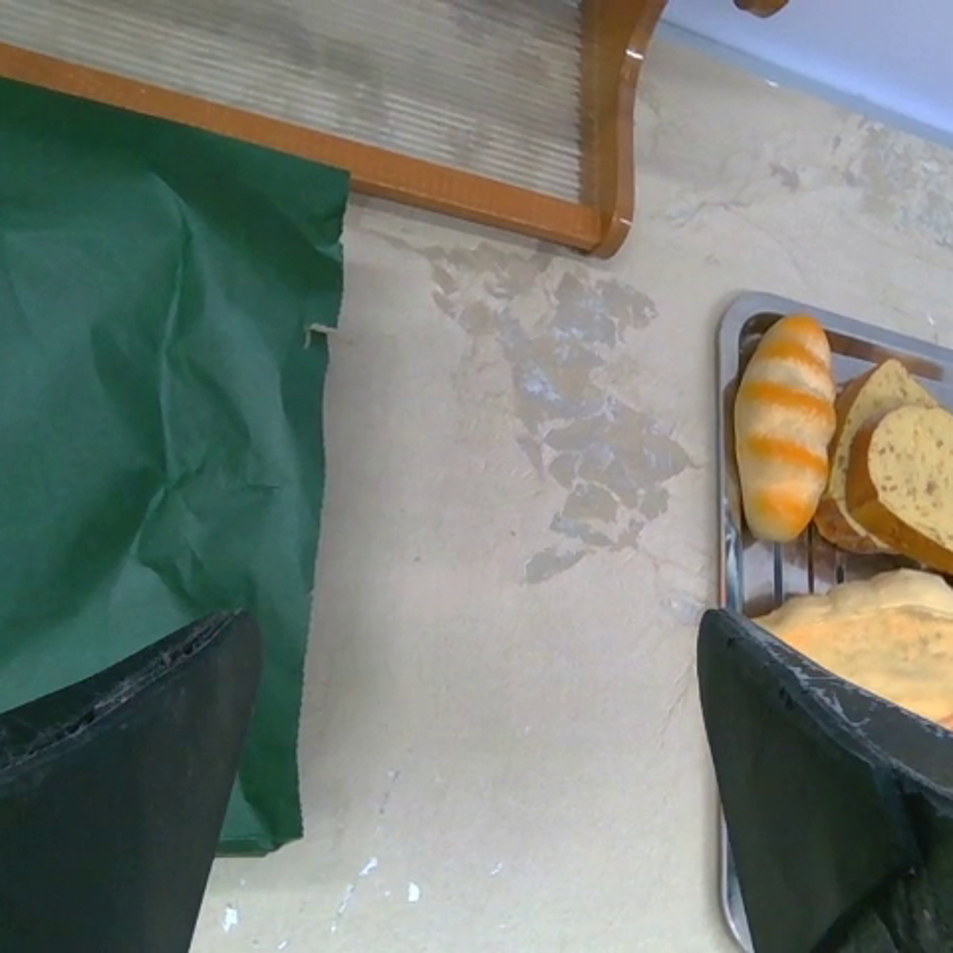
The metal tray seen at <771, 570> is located 337 mm from the end effector's fingertips.
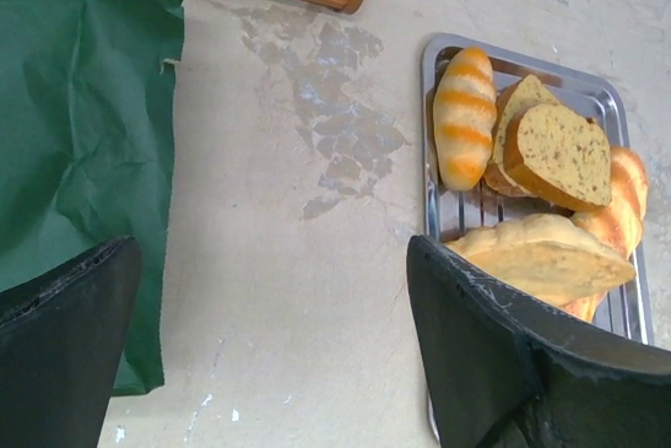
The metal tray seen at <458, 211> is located 330 mm from the end effector's fingertips.
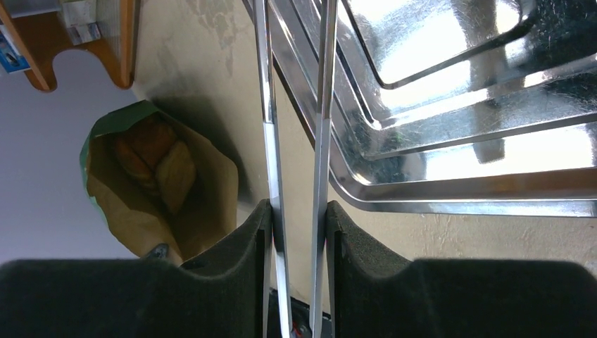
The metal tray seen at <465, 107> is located 102 mm from the end effector's fingertips.
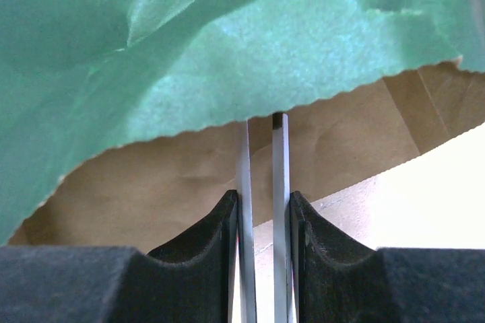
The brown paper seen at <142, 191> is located 97 mm from the end effector's fingertips.
